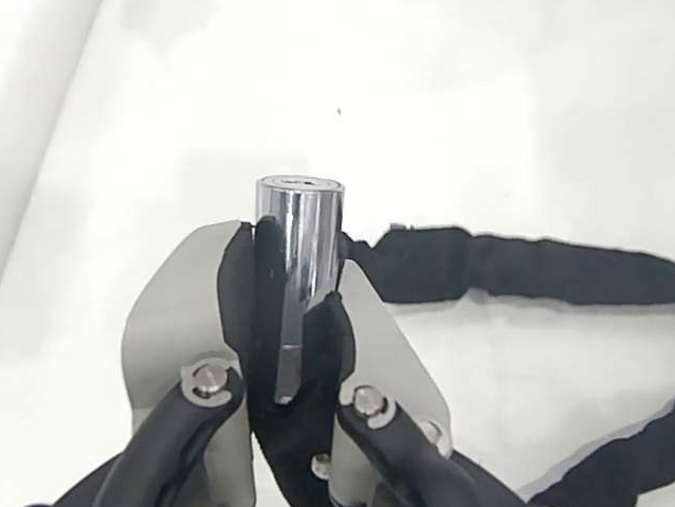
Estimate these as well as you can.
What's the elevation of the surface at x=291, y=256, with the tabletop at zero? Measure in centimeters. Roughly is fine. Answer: 13
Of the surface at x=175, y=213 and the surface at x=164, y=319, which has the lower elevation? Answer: surface at x=175, y=213
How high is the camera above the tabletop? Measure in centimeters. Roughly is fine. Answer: 23
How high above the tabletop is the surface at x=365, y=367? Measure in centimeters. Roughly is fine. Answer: 13
